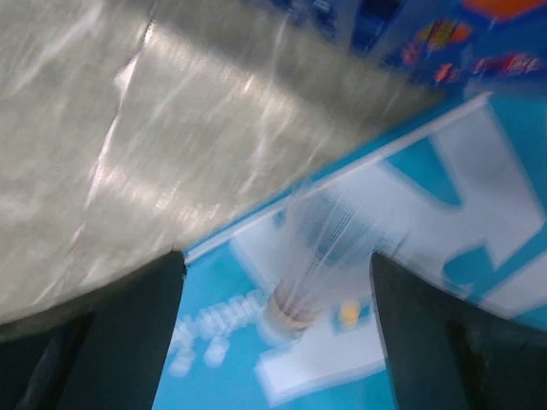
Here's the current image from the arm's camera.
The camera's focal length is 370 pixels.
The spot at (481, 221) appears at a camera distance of 7 inches.
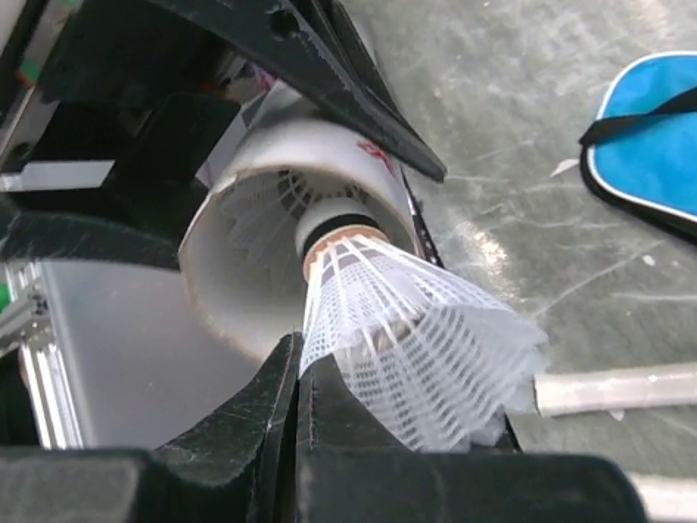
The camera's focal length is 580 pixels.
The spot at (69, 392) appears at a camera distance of 28 inches.
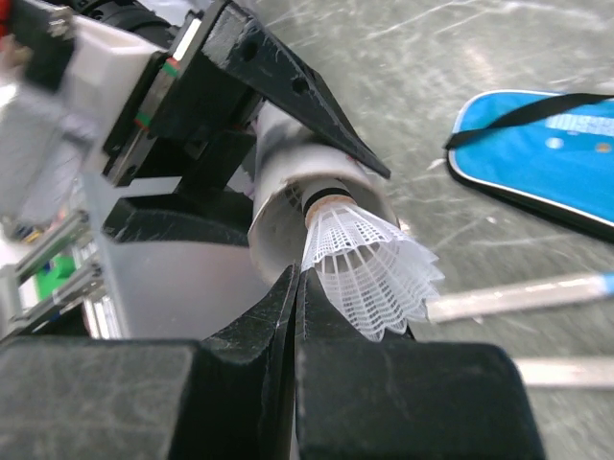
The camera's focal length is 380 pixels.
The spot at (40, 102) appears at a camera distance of 4 inches.
